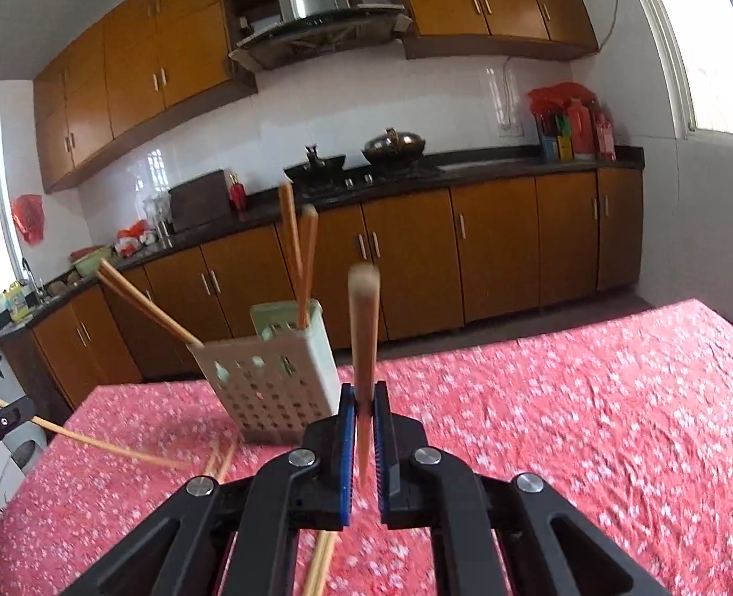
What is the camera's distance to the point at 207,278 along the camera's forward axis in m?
1.394

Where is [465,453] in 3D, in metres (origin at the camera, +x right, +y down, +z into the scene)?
(0.093, 0.145, 0.275)

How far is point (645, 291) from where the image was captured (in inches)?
54.33

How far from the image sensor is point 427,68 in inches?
59.61

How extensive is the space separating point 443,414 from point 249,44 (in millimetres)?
1615

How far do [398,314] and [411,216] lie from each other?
44.6 cm

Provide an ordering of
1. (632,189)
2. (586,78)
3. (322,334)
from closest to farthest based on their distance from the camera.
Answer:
(322,334) → (632,189) → (586,78)

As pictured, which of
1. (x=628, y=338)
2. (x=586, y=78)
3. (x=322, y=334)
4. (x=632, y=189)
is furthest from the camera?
(x=586, y=78)

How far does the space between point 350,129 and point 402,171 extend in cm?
46.2

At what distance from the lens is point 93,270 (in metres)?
1.576

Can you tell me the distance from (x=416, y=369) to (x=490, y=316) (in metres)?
1.236

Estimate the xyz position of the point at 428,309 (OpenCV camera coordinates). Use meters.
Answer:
(0.282, 0.053, 1.491)

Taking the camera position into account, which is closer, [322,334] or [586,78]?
[322,334]

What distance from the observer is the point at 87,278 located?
140.1 cm

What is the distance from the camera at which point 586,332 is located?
397mm

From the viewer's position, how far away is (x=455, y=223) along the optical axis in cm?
132.5

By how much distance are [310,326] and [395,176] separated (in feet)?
4.288

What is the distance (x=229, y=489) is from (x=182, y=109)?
1.909m

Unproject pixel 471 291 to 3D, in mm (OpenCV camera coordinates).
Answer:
(479, -34, 1457)

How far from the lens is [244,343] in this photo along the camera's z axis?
26.8cm

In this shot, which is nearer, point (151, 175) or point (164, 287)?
point (164, 287)

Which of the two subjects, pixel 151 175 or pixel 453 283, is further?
pixel 151 175

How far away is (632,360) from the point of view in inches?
12.46
